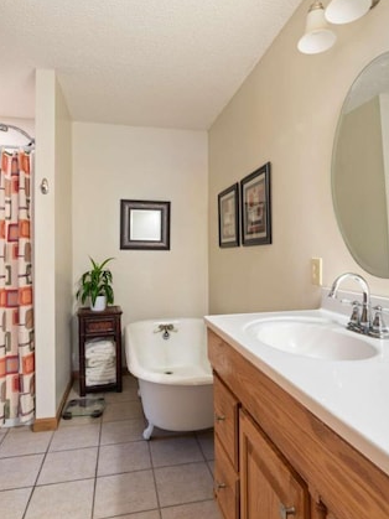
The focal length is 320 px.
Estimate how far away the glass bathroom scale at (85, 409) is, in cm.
239.1
